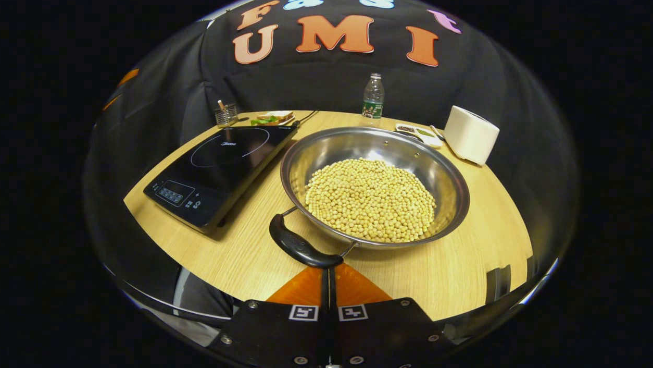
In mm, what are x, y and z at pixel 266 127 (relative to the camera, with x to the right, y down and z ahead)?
(-152, -165, 388)

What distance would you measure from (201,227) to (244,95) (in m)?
0.919

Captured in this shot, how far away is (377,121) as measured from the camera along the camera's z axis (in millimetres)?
450

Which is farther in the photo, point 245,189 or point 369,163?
point 369,163

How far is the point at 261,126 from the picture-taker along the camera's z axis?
1.284 feet

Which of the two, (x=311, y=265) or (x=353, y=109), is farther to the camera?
(x=353, y=109)

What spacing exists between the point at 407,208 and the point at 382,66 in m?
0.719

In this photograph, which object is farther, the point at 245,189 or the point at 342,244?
the point at 245,189

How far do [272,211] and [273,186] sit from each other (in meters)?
0.062

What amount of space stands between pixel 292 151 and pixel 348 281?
0.647 feet

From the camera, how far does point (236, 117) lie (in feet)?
1.908

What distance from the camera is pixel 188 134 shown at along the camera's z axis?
721 millimetres

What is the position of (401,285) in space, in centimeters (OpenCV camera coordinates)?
(8.5, 13.0, 14.2)

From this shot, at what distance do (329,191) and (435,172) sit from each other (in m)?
0.184

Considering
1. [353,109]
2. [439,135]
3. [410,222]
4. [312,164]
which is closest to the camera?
[410,222]

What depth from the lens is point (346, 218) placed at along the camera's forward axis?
21.3 centimetres

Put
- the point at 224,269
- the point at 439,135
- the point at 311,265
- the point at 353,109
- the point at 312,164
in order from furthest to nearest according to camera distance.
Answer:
the point at 353,109 > the point at 439,135 > the point at 312,164 > the point at 224,269 > the point at 311,265

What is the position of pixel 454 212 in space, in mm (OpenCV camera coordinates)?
(160, 40, 162)

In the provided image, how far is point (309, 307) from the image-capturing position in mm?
64

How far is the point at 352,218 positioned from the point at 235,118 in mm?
666

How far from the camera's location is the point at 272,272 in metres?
0.160

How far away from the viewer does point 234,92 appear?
73.6cm

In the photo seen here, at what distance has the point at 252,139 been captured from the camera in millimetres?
335
